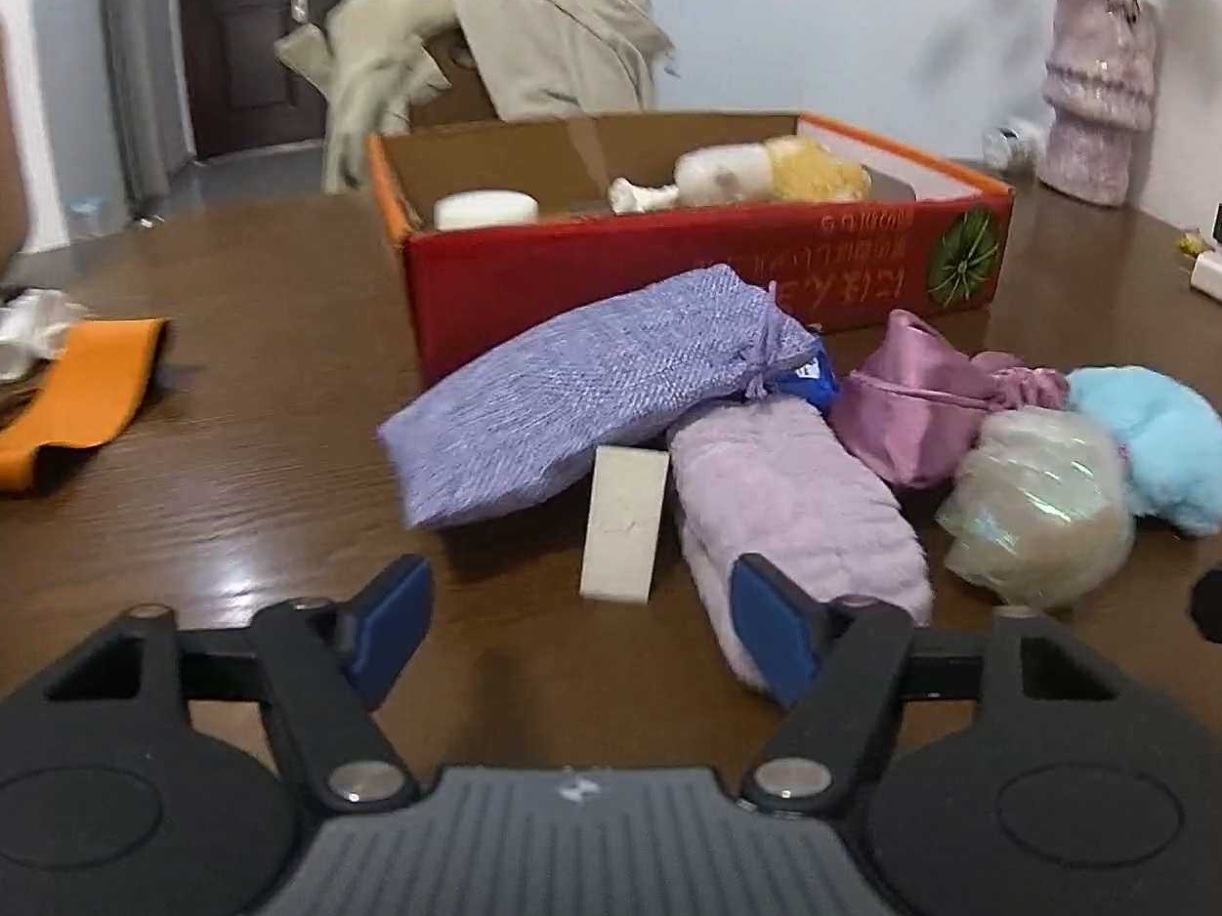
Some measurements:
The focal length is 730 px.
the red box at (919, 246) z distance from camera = 0.337 m
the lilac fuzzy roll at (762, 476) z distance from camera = 0.193 m
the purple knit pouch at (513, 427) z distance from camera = 0.215 m
